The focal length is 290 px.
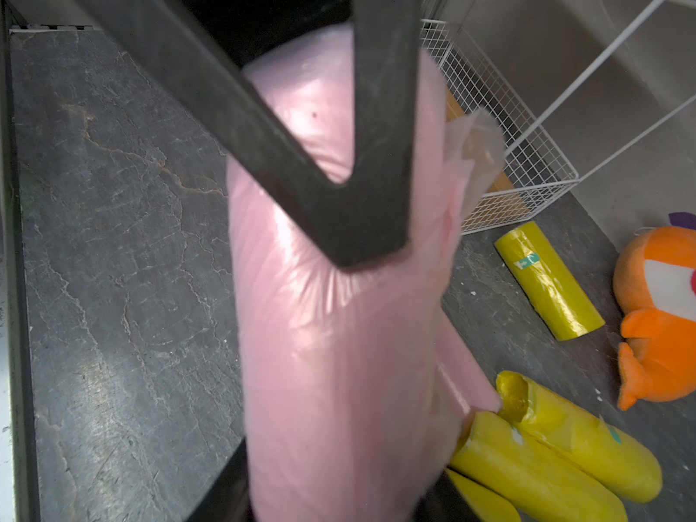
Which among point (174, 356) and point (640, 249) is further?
point (640, 249)

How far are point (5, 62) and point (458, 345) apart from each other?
550 mm

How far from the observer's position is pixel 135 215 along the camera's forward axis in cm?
27.7

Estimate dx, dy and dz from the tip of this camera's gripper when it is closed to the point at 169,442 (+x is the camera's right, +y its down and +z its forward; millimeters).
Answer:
(-131, 76, 118)

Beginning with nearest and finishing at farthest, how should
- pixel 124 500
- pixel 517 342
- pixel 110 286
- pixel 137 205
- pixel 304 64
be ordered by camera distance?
pixel 304 64
pixel 124 500
pixel 110 286
pixel 137 205
pixel 517 342

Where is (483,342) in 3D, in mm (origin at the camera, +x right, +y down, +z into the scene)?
(149, 83, 328)

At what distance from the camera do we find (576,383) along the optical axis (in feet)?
1.116

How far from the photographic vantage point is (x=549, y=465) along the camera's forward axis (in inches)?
9.38

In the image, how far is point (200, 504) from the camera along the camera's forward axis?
2.38 inches

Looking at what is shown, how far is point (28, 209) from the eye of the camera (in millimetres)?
252

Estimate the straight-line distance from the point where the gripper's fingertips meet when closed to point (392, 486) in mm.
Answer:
41

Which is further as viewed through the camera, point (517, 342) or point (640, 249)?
point (640, 249)

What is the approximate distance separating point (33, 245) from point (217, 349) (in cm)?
17.9

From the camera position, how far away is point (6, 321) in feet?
0.702

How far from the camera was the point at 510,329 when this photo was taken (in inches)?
13.58

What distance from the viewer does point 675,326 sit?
0.341 m

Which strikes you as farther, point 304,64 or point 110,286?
point 110,286

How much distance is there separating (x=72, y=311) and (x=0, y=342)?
0.046 meters

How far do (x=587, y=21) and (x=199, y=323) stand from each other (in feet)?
2.164

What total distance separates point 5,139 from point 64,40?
0.530 ft

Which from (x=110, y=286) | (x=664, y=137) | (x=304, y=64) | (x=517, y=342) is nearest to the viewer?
(x=304, y=64)

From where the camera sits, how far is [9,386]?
20.0 cm

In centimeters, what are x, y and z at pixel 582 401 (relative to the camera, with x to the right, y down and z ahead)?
(25.8, 14.4, 33.3)

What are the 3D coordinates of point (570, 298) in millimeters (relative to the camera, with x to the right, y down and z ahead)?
(244, 38, 332)

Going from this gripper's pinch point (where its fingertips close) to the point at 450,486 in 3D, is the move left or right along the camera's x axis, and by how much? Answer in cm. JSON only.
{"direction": "right", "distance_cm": 2.5}

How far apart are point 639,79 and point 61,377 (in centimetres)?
73.0

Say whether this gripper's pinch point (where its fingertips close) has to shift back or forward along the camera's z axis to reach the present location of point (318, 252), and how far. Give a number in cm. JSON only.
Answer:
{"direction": "back", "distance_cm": 4.1}
